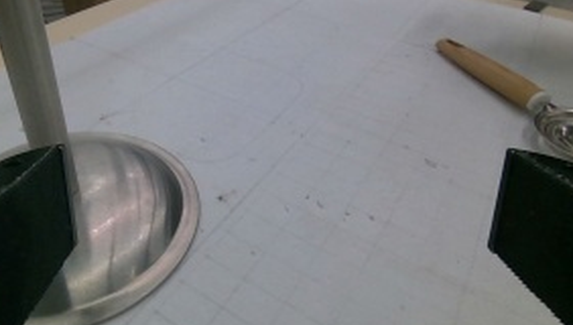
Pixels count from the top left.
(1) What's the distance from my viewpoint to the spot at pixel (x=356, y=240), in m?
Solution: About 0.252 meters.
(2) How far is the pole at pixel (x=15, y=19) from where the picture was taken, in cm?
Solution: It's 16.3 centimeters away.
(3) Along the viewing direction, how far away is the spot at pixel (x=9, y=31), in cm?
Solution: Maybe 16.5 centimeters.
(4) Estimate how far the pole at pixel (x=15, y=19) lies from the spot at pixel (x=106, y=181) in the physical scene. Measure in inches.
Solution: Roughly 4.7 inches.
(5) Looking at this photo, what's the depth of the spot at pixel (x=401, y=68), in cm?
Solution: It's about 42.1 centimeters away.
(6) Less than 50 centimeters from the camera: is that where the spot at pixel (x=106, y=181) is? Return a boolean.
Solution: true
